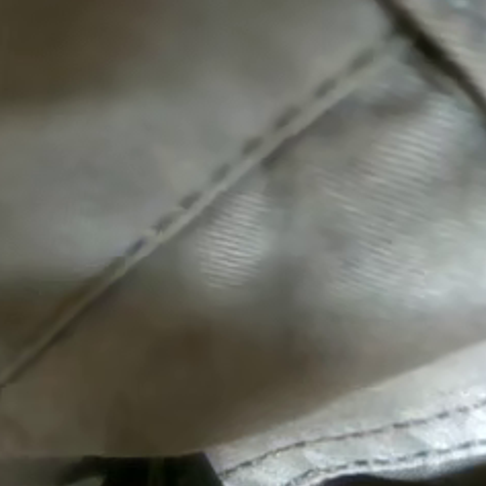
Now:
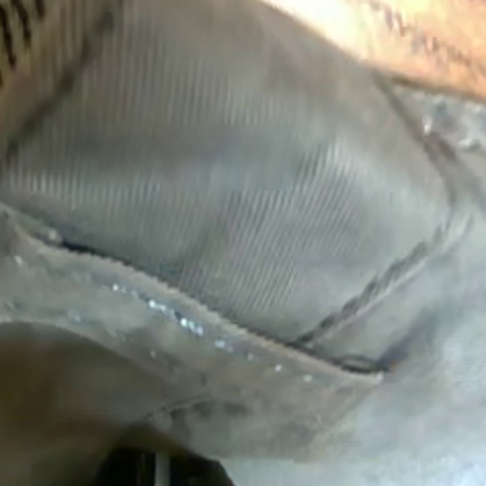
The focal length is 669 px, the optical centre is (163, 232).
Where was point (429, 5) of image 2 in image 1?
out of view
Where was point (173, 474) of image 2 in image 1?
on the gripper
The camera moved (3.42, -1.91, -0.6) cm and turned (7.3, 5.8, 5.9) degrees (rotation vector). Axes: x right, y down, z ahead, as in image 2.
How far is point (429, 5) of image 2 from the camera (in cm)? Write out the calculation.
Same point in image 1: out of view, so can't triangulate
Depth ~ 9.0 cm
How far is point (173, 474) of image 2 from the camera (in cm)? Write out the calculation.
Same point in image 1: it moves with the camera, so can't triangulate
Depth ~ 8.7 cm
